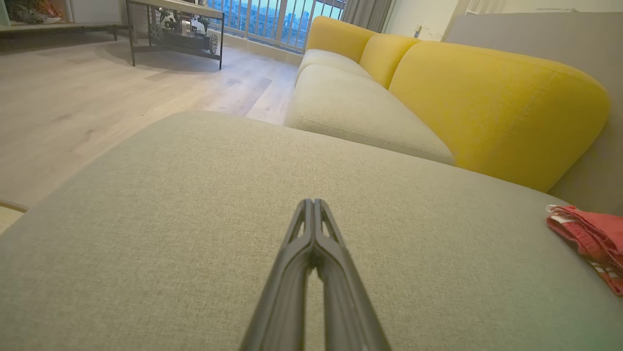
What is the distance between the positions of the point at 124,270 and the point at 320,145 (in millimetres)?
348

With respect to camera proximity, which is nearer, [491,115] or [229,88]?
[491,115]

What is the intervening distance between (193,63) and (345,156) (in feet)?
7.605

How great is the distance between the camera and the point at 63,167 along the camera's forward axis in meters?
0.740

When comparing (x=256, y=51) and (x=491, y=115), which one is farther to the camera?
(x=256, y=51)

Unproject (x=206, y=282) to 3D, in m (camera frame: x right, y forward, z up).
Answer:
(-0.088, 0.197, -0.081)

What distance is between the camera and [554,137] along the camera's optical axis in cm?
65.6

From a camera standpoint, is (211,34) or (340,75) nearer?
(340,75)

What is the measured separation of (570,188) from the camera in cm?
72.1

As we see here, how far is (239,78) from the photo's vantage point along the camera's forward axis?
6.947 feet

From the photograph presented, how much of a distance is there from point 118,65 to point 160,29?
3.134 feet

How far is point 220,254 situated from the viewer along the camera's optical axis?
218 millimetres

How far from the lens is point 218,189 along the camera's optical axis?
28.2 centimetres

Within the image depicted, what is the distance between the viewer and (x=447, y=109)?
37.18 inches

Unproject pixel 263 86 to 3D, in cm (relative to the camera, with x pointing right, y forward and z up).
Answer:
(-43.3, 213.9, 90.2)

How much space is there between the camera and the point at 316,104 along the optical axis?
2.548 feet

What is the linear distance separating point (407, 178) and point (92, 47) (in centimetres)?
266.3
